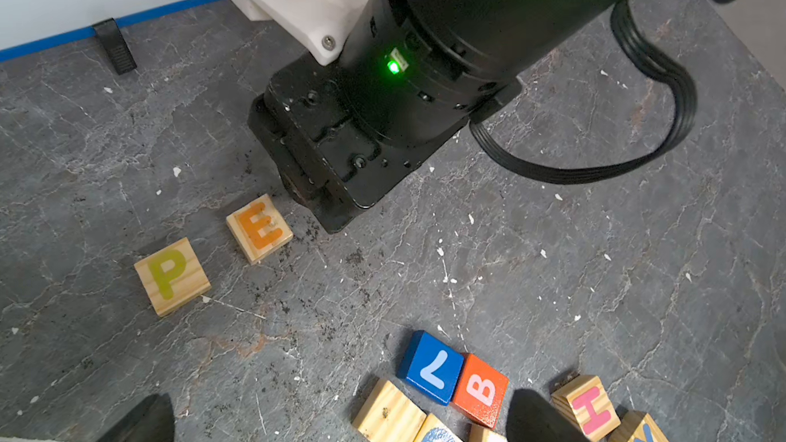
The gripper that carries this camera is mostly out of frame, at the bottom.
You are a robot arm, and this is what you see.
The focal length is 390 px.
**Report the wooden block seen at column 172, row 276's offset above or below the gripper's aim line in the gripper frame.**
Down by 40 mm

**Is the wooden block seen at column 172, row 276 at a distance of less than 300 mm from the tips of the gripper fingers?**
Yes

